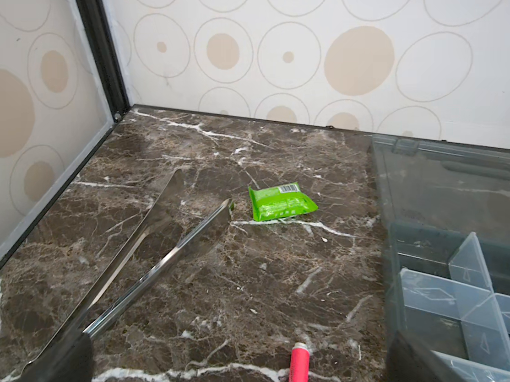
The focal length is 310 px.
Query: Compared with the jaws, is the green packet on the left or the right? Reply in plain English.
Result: Right, that's it.
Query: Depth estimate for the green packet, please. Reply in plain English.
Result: Its depth is about 391 millimetres.
